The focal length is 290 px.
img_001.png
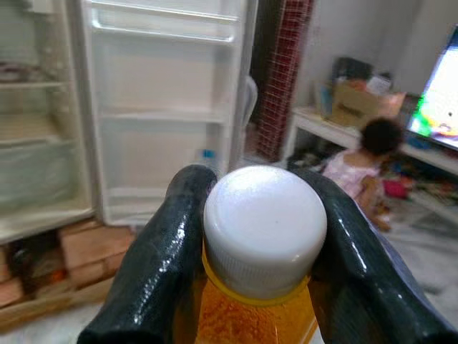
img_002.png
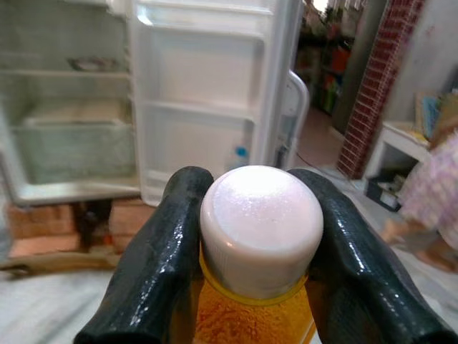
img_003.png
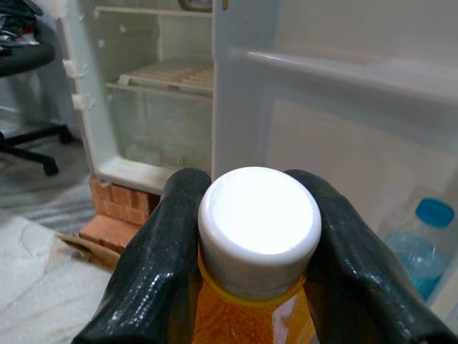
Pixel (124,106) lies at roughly 761 millimeters from the camera.
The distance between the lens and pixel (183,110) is 708 millimeters.
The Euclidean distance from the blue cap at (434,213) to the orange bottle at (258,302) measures 288 millimeters.
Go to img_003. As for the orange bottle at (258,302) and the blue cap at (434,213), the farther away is the blue cap.
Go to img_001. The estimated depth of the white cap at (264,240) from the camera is 62 millimeters.
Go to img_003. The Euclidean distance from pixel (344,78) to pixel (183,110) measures 468 millimeters.
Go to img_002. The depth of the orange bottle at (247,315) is 84 millimeters.
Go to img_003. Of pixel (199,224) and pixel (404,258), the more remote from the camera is pixel (404,258).
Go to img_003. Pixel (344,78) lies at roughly 304 millimeters from the camera.
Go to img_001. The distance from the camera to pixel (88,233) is 933 millimeters.
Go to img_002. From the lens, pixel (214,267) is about 67 millimeters away.
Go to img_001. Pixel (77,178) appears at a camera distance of 963 millimeters.
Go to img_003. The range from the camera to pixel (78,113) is 712 millimeters.
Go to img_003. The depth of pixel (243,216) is 65 millimeters.
